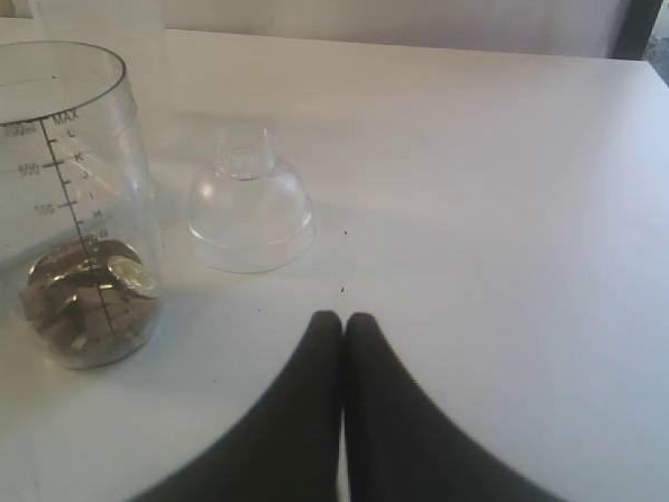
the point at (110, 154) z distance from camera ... 231 millimetres
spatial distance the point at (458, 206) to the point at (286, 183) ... 145 millimetres
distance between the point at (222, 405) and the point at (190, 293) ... 88 millimetres
